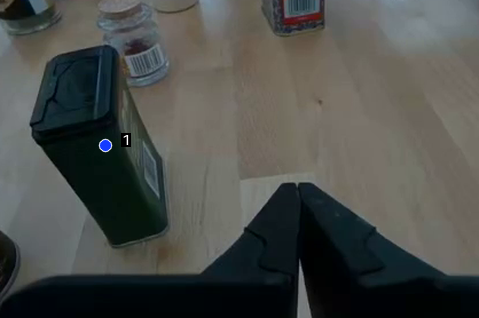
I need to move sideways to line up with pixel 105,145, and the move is seven centimetres left.
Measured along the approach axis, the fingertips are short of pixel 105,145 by four centimetres.
